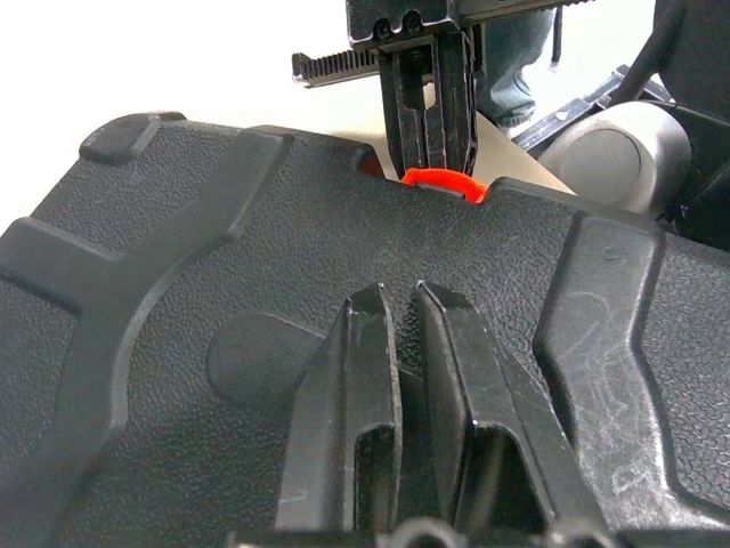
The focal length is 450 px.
Input: Is the spot at pixel [566, 203] nearer the camera than the spot at pixel [48, 226], or is it the reverse?
Output: The spot at pixel [566, 203]
Input: So how far away from us is the spot at pixel [667, 323] in this picture? Report lengths in millimetres.
Output: Approximately 97 mm
Input: checking depth order, the spot at pixel [412, 166] or the spot at pixel [265, 246] nearer the camera?
Output: The spot at pixel [265, 246]
Input: Out of the spot at pixel [343, 297] and the spot at pixel [56, 228], which one is the farther away?
Output: The spot at pixel [56, 228]
